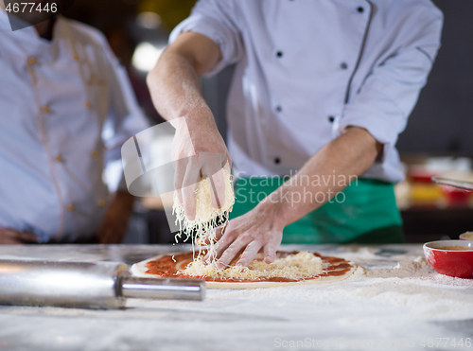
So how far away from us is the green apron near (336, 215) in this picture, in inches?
50.1 in
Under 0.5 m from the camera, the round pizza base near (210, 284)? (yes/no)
no
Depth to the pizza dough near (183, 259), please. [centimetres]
110.0 cm
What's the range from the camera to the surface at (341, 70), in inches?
47.8 in
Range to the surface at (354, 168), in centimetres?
112.3 cm
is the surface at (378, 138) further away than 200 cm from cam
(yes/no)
no
